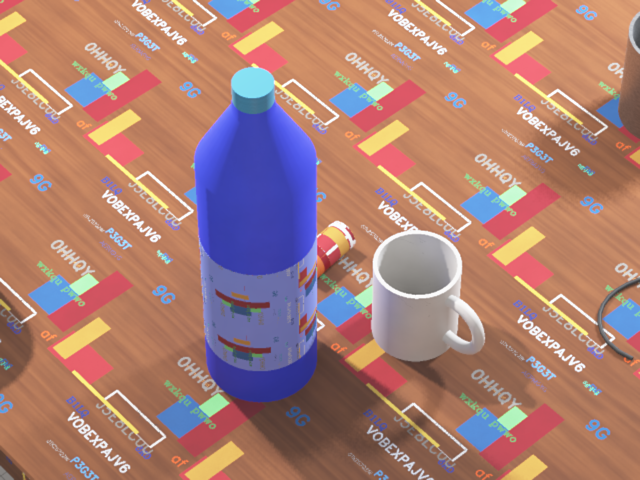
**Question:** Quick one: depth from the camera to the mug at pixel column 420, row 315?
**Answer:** About 1.81 metres

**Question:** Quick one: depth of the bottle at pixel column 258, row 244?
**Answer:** About 1.68 metres

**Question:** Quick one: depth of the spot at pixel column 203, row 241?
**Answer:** About 1.72 metres

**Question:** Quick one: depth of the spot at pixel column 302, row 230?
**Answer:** About 1.69 metres

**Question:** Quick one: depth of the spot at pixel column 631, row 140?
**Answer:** About 2.01 metres

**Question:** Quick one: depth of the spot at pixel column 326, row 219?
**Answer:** About 1.95 metres

